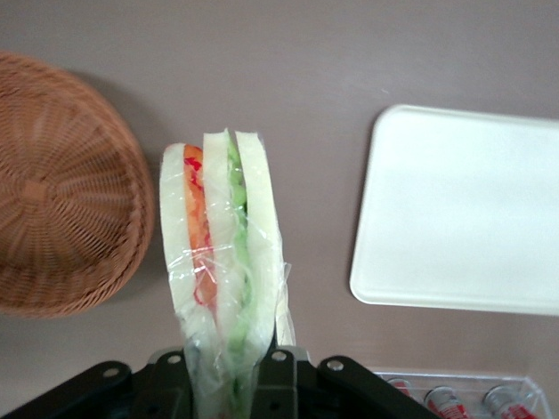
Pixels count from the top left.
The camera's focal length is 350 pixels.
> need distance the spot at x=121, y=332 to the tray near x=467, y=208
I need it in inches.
~19.8 in
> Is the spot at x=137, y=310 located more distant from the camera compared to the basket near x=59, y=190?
yes
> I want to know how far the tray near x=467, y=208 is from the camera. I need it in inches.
~17.9 in
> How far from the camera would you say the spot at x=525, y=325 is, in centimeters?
~50.6 cm
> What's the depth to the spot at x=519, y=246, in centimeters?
~47.2 cm
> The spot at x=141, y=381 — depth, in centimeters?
~10.9 cm
